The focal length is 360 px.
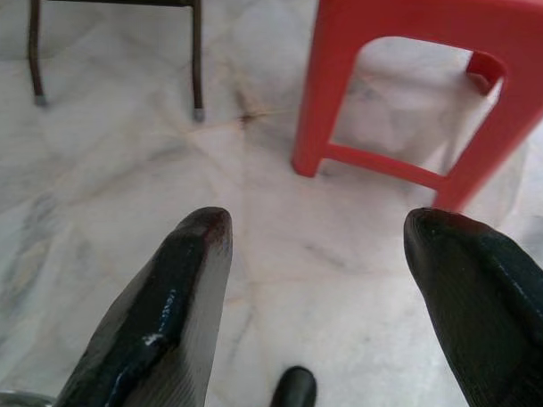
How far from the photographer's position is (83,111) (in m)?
0.881

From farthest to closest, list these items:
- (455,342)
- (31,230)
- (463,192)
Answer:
1. (31,230)
2. (463,192)
3. (455,342)

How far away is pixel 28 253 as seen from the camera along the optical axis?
2.629 ft

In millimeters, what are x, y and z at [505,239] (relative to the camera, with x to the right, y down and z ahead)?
(44, 7, 69)

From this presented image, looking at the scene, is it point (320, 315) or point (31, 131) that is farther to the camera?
point (31, 131)

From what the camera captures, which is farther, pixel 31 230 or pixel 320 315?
pixel 31 230

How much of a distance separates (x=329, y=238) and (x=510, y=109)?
0.396 m

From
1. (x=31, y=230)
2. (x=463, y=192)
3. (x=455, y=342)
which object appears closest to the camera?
(x=455, y=342)

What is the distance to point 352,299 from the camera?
0.703 metres

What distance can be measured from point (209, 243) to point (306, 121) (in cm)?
59.4

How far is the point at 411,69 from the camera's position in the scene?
0.867 metres

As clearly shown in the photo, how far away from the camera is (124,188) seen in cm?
82.9

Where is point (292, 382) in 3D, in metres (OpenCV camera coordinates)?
(0.036, 0.311, 0.635)

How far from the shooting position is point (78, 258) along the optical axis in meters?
0.790

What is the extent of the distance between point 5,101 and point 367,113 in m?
0.901

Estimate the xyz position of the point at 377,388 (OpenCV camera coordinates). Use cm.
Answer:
(18.6, 32.7, 64.7)

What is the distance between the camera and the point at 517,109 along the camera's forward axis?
46.0 centimetres

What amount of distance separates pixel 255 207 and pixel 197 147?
204 mm

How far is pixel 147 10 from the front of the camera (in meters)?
0.933

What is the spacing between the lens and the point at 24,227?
820mm

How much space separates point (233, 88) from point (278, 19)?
219mm

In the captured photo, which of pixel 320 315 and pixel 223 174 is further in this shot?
pixel 223 174

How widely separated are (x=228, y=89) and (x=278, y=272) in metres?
0.455
